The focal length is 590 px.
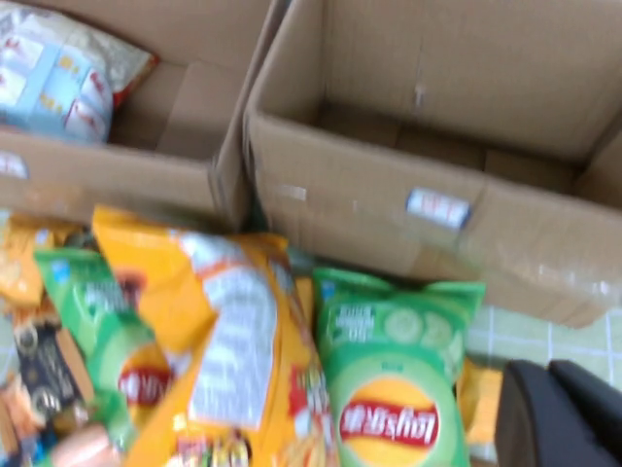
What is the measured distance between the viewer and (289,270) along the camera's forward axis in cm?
41.6

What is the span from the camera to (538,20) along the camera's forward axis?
1.392 feet

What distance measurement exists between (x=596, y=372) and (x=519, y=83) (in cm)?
24.0

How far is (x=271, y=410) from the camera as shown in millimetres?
334

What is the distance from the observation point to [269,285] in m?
0.370

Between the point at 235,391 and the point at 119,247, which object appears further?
the point at 119,247

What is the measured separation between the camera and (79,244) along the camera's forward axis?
0.499 meters

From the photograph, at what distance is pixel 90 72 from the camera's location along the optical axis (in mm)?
510

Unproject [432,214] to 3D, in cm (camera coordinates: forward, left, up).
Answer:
(37.7, -7.9, 2.0)

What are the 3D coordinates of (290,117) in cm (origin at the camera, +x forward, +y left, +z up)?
(45.3, 1.5, 9.9)

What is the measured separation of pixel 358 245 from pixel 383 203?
0.271ft

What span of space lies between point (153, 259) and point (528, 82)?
0.324 metres

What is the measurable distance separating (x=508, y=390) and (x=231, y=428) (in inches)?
9.29

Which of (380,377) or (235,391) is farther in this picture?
(380,377)

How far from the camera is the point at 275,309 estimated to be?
13.95 inches

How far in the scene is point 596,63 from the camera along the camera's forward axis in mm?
441

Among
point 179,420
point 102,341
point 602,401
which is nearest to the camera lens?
point 602,401

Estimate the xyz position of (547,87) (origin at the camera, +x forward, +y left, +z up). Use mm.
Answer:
(475, -190, 127)

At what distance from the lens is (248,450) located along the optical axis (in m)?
0.324

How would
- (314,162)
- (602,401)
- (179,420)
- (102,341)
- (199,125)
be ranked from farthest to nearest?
1. (199,125)
2. (102,341)
3. (314,162)
4. (179,420)
5. (602,401)

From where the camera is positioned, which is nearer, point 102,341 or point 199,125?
point 102,341

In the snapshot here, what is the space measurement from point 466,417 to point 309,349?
145 millimetres

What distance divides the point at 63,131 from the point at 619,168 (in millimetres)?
442
